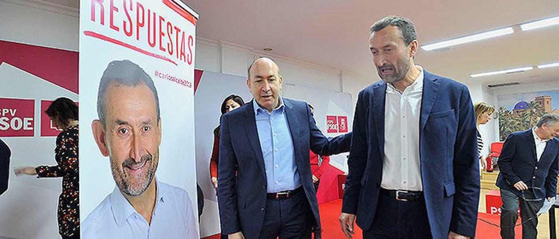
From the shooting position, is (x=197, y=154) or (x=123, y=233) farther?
(x=197, y=154)

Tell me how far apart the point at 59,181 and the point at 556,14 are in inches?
222

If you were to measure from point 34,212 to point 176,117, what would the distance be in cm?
202

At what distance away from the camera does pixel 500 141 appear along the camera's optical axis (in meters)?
9.25

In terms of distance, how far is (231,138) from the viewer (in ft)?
5.38

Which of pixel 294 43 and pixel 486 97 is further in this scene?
pixel 486 97

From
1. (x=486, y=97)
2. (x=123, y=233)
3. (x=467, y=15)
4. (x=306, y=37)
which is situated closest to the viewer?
(x=123, y=233)

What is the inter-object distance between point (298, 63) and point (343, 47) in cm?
111

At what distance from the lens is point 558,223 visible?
14.3 feet

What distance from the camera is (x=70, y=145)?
2051 millimetres

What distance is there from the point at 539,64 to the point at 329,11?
18.5ft

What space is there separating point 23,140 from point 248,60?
9.81 feet

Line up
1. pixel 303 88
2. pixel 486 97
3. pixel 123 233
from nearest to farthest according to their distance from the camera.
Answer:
pixel 123 233, pixel 303 88, pixel 486 97

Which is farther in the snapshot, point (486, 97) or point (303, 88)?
point (486, 97)

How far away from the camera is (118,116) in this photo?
115 cm

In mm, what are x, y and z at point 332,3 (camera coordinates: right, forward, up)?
(555, 3135, 1212)

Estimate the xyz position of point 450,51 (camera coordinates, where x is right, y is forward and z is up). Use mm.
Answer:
(2901, 5074, 1157)

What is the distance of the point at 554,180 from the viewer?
2.99 m

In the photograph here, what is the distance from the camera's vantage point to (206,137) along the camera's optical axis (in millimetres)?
3846

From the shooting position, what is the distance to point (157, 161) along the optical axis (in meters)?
1.41

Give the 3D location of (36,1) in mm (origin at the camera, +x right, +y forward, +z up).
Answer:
(-2233, 2760, 1091)

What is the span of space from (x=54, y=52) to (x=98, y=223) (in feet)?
8.14

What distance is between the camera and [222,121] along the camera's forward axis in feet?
5.71
